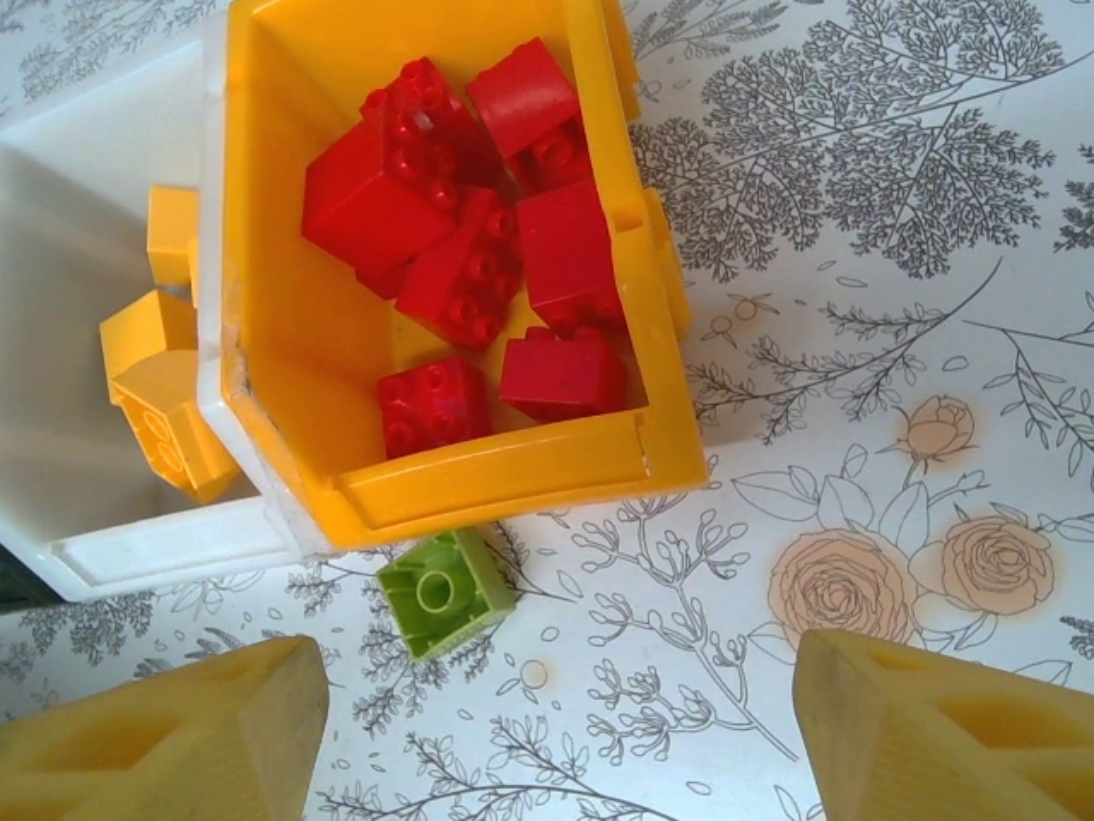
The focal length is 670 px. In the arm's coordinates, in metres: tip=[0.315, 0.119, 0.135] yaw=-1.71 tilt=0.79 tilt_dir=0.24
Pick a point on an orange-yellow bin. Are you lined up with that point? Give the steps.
Orange-yellow bin: at (513, 488)
Going straight down, the gripper lands at: (696, 630)
Error right in the image ≈ -0.043 m
Error up in the image ≈ 0.041 m
Image right, in the arm's axes = (cos(yaw), sin(yaw)) = (cos(-1.71), sin(-1.71)) = (-0.139, -0.990)
Image up, in the arm's axes = (-sin(yaw), cos(yaw)) = (0.990, -0.139)
Move = error right · image right + error up · image up = -0.043 · (-0.139, -0.990) + 0.041 · (0.990, -0.139) = (0.047, 0.037) m
New position = tip + move = (0.315, 0.119) + (0.047, 0.037) = (0.362, 0.156) m
Distance to move = √(0.047² + 0.037²) = 0.060 m
Lined up (within 0.02 m)? 0.060 ≥ 0.02, so no
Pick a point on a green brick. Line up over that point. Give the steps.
Green brick: at (441, 590)
Going straight down, the gripper lands at: (696, 630)
Error right in the image ≈ -0.079 m
Error up in the image ≈ 0.013 m
Image right, in the arm's axes = (cos(yaw), sin(yaw)) = (cos(-1.71), sin(-1.71)) = (-0.139, -0.990)
Image up, in the arm's axes = (-sin(yaw), cos(yaw)) = (0.990, -0.139)
Move = error right · image right + error up · image up = -0.079 · (-0.139, -0.990) + 0.013 · (0.990, -0.139) = (0.024, 0.076) m
New position = tip + move = (0.315, 0.119) + (0.024, 0.076) = (0.339, 0.195) m
Distance to move = √(0.024² + 0.076²) = 0.080 m
Lined up to begin with (within 0.02 m)? 0.080 ≥ 0.02, so no
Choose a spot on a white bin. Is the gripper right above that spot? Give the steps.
White bin: at (154, 556)
Going straight down, the gripper lands at: (696, 630)
Error right in the image ≈ -0.178 m
Error up in the image ≈ 0.026 m
Image right, in the arm's axes = (cos(yaw), sin(yaw)) = (cos(-1.71), sin(-1.71)) = (-0.139, -0.990)
Image up, in the arm's axes = (-sin(yaw), cos(yaw)) = (0.990, -0.139)
Move = error right · image right + error up · image up = -0.178 · (-0.139, -0.990) + 0.026 · (0.990, -0.139) = (0.050, 0.173) m
New position = tip + move = (0.315, 0.119) + (0.050, 0.173) = (0.365, 0.292) m
Distance to move = √(0.050² + 0.173²) = 0.180 m
Lined up (within 0.02 m)? 0.180 ≥ 0.02, so no
